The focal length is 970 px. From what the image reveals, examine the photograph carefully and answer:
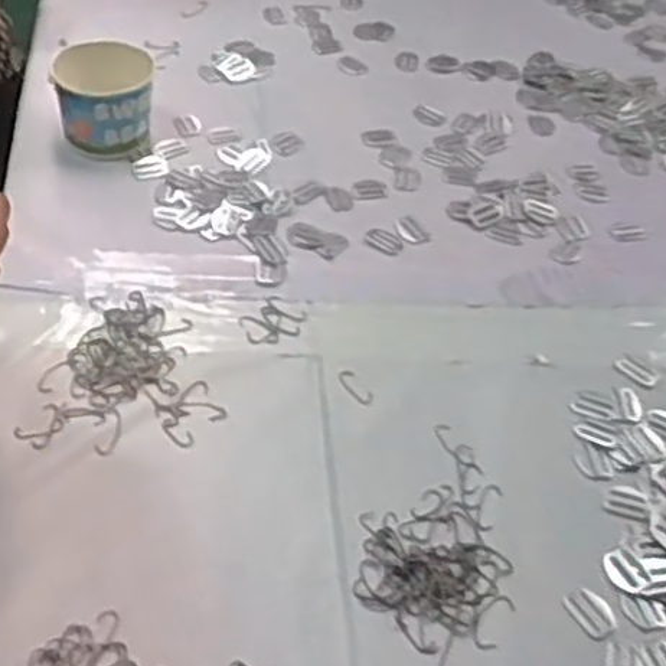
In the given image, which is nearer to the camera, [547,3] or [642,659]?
[642,659]

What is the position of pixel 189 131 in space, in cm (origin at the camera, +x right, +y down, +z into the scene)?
(-14.0, -19.7, 93.6)

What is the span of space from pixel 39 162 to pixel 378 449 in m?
0.423

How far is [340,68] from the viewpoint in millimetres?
1050

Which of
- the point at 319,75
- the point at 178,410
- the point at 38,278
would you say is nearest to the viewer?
the point at 178,410

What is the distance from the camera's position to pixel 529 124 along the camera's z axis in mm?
1020

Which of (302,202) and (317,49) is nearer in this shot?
(302,202)

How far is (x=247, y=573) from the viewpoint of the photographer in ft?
2.074

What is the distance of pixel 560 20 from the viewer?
115.5 cm

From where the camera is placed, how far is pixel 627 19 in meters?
1.178

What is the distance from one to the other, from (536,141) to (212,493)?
534 millimetres

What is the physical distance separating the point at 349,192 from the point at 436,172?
3.72 inches

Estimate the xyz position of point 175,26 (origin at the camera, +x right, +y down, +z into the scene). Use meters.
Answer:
(-0.177, -0.343, 1.065)

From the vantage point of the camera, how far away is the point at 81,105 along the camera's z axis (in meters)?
0.854

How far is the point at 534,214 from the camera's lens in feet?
3.005

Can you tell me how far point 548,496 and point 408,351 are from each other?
156mm

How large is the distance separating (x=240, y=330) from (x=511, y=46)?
0.538 metres

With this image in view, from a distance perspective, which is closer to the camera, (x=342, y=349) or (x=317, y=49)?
(x=342, y=349)

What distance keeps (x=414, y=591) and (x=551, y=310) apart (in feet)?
0.980

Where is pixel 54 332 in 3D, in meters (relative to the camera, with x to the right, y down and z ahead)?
(-0.218, -0.001, 0.745)

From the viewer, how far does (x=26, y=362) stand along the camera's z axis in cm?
72.2

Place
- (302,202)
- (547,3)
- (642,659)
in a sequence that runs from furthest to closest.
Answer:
(547,3), (302,202), (642,659)

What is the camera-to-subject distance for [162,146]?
91.7cm
